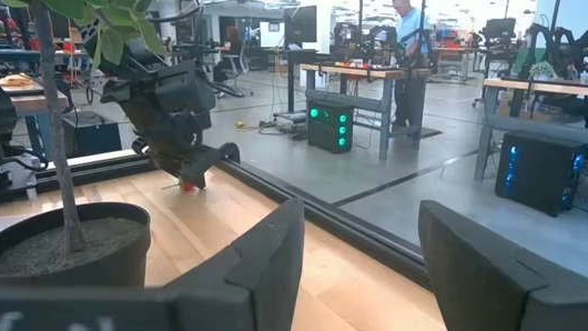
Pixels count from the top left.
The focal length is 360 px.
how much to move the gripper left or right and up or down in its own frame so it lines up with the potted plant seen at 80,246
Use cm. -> 22.6 to the left; 12.2 down
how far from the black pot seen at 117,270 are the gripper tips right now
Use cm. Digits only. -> 26.8
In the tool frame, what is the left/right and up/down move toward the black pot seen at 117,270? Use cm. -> 18.3 to the left; 13.0 down
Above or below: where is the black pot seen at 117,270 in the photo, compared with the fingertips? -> below
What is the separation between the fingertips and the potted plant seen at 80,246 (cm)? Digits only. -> 30.8
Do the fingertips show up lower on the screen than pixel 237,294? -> no
